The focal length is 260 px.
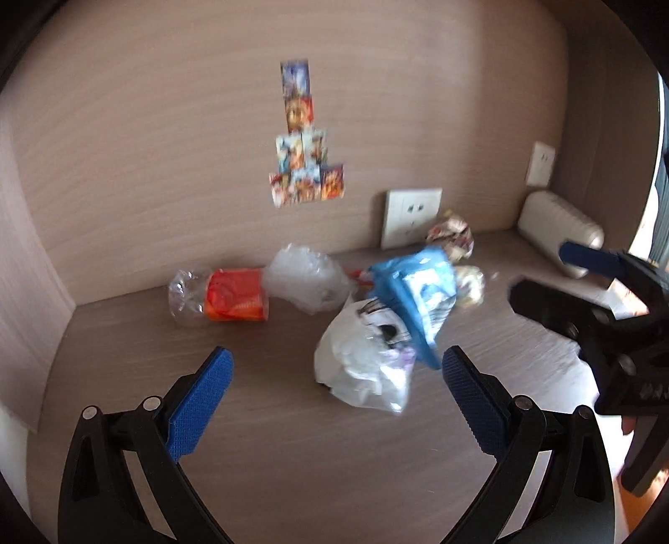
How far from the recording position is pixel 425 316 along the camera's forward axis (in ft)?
0.59

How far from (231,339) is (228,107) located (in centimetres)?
23.2

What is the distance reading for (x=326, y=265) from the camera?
0.26 metres

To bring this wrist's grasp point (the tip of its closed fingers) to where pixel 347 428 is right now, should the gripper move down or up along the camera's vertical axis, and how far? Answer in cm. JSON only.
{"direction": "down", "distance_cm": 7.8}

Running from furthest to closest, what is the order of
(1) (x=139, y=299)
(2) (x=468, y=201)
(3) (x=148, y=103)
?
(2) (x=468, y=201)
(1) (x=139, y=299)
(3) (x=148, y=103)

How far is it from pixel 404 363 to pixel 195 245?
26.5cm

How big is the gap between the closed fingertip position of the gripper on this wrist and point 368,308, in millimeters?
63

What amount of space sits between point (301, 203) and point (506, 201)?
1.170 feet

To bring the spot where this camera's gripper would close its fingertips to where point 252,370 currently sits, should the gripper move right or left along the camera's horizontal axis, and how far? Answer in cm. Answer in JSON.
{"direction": "left", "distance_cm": 7.2}

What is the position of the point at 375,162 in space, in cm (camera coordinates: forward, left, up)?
(27.7, -4.9, 13.9)

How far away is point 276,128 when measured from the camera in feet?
0.73

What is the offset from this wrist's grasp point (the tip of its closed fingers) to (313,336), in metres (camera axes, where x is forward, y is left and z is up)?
(0.113, 0.019, -0.019)

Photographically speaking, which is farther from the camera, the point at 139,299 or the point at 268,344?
the point at 139,299

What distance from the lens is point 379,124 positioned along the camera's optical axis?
9.72 inches

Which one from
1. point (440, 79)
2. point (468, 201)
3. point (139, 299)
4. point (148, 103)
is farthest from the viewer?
point (468, 201)

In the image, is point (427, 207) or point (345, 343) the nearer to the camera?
point (345, 343)

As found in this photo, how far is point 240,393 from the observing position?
0.20 m

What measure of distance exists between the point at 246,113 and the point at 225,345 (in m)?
0.23

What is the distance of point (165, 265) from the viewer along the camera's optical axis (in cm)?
28.2

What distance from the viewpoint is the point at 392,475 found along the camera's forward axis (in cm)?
14.3

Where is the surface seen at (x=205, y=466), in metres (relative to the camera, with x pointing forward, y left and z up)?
(0.141, 0.098, -0.143)

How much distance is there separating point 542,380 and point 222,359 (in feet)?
0.94

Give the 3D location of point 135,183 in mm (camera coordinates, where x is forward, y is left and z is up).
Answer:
(207, 218, 107)

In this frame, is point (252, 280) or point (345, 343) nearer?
point (345, 343)

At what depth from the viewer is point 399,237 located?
348 millimetres

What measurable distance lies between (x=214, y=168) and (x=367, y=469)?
306mm

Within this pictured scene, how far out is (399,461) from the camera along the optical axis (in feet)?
0.50
